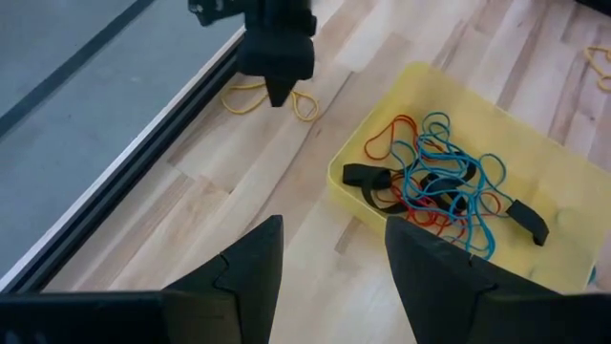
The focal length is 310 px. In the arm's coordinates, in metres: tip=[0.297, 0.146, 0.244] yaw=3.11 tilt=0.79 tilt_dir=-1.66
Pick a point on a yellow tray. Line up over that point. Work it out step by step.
Yellow tray: at (555, 181)
Going straight down, the gripper lands at: (306, 290)
Error right in the picture ~ 0.309 m
Error up in the picture ~ 0.125 m
Picture right, in the arm's axes = (cos(yaw), sin(yaw)) = (cos(3.11), sin(3.11)) = (-1.000, 0.032)
Picture up, in the arm's axes = (-sin(yaw), cos(yaw)) = (-0.032, -1.000)
Move = error right * picture right + error up * picture up = 0.309 * (-1.000, 0.032) + 0.125 * (-0.032, -1.000) = (-0.313, -0.115) m
New position = tip + move = (0.297, 0.146) + (-0.313, -0.115) = (-0.016, 0.031) m
Distance to move = sqrt((-0.313)**2 + (-0.115)**2) = 0.333 m
Already lined up (within 0.02 m)? 0.333 >= 0.02, so no
